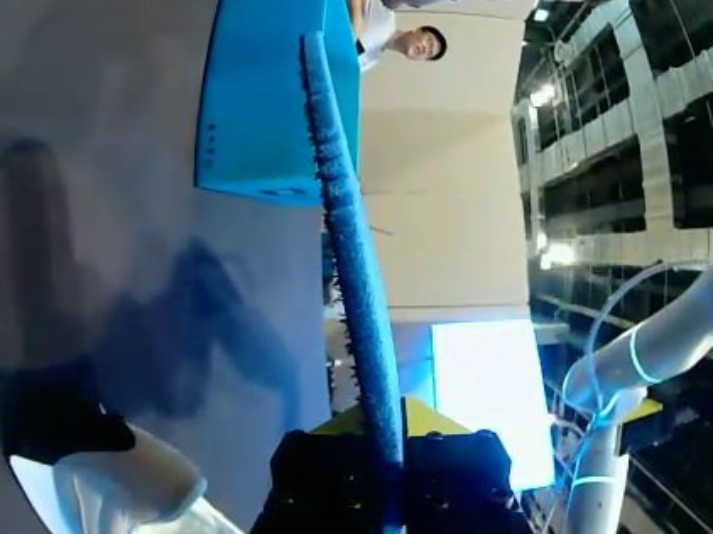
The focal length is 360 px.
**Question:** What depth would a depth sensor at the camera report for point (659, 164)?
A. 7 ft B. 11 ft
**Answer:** B.

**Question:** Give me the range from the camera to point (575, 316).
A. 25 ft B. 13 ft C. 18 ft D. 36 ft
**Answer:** C.

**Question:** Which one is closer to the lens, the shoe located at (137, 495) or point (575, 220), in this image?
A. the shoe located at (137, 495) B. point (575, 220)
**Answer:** A.

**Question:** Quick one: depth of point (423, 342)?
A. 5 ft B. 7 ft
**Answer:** B.

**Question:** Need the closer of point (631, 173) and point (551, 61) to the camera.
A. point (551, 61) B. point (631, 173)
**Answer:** B.

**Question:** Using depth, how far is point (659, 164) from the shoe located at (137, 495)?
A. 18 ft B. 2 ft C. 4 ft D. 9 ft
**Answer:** A.

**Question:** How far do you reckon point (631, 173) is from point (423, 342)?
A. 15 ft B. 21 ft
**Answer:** A.

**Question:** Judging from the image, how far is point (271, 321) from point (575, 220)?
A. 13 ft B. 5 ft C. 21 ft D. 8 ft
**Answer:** C.

